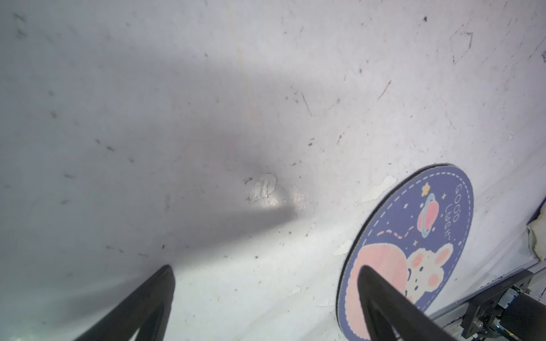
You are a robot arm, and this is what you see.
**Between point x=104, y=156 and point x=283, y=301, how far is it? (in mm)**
128mm

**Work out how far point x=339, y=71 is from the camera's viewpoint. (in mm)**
102mm

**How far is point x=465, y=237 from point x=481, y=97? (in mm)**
144mm

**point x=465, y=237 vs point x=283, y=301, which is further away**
point x=465, y=237

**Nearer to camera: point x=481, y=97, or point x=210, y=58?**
point x=210, y=58

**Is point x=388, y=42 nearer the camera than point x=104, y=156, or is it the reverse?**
point x=104, y=156

